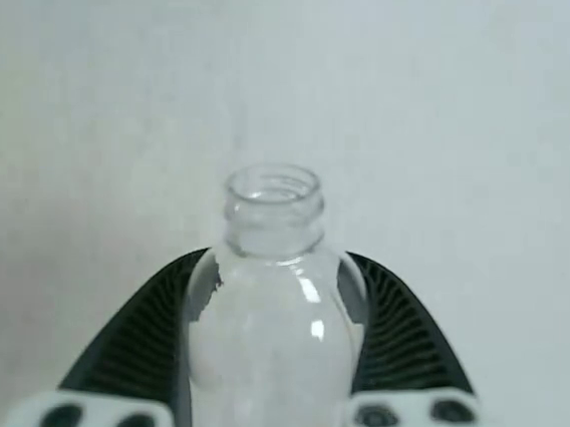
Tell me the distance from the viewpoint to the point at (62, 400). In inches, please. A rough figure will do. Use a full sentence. Relative to the camera, the point at (62, 400) sits at a depth of 3 inches.
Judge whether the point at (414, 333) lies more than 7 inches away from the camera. No
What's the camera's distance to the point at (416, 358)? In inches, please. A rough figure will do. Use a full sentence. The point at (416, 358) has a depth from the camera of 4 inches.
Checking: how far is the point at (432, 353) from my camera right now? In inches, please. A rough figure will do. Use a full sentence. By my estimate, the point at (432, 353) is 4 inches from the camera.
